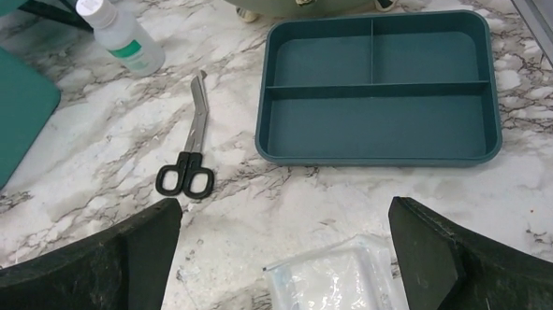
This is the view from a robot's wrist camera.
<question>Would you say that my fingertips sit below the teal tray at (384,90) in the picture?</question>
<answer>Yes</answer>
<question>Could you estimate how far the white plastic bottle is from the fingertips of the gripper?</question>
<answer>Approx. 31.3 cm</answer>
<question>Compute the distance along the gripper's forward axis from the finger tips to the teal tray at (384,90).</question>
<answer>Approx. 19.6 cm</answer>
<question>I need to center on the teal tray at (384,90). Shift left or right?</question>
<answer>Right</answer>
